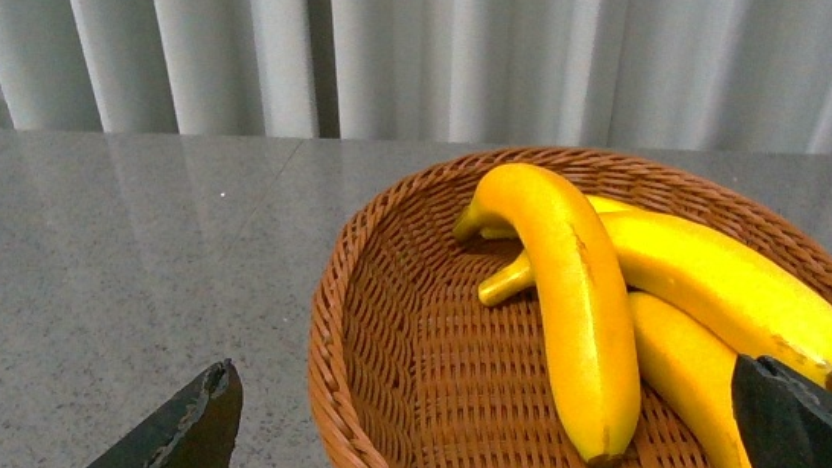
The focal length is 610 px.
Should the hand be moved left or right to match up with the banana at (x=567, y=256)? Right.
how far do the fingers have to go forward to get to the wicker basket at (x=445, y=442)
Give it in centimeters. 11.5 centimeters.
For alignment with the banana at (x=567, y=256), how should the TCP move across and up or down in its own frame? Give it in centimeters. Right by 6.1 centimeters, then down by 8.1 centimeters.
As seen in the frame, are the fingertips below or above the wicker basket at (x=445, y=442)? Above.
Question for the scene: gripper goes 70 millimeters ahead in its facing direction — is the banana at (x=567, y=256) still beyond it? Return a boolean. True
